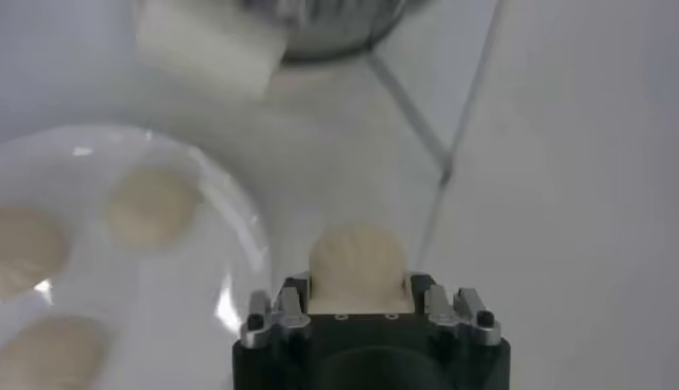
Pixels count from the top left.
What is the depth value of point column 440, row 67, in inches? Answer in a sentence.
Relative to the camera, point column 440, row 67 sits at a depth of 20.6 in.
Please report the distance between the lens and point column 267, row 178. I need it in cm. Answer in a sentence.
In this image, the depth of point column 267, row 178 is roughly 42.2 cm.
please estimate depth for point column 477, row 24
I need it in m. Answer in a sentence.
Point column 477, row 24 lies at roughly 0.548 m from the camera.
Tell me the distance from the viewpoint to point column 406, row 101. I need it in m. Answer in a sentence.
Point column 406, row 101 has a depth from the camera of 0.500 m.
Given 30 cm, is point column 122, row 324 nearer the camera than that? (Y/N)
N.
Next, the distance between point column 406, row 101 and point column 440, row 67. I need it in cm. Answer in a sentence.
Taking depth into account, point column 406, row 101 and point column 440, row 67 are 8.3 cm apart.
